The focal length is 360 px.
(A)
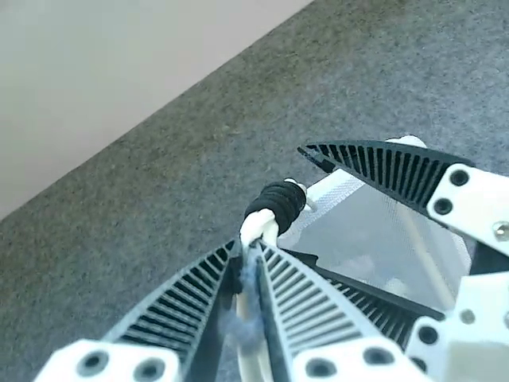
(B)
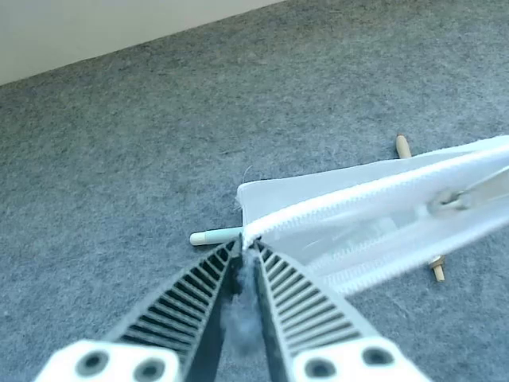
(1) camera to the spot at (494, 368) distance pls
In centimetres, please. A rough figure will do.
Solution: Approx. 25 centimetres
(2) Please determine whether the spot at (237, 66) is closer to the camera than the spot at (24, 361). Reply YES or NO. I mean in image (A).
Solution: NO
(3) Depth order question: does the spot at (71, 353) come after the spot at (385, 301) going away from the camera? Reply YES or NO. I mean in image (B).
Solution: NO
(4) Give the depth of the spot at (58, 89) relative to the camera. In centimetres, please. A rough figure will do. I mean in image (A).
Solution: Approx. 41 centimetres
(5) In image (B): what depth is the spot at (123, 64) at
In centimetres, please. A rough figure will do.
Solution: Approx. 42 centimetres
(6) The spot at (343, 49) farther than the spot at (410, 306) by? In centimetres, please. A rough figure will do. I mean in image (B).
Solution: Approx. 13 centimetres
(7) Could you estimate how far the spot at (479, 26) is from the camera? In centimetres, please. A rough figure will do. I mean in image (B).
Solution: Approx. 42 centimetres
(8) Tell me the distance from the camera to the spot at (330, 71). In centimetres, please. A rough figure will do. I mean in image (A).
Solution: Approx. 44 centimetres
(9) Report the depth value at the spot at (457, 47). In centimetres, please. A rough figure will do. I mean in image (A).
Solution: Approx. 41 centimetres
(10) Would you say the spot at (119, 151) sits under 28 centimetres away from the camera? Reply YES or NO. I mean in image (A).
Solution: NO
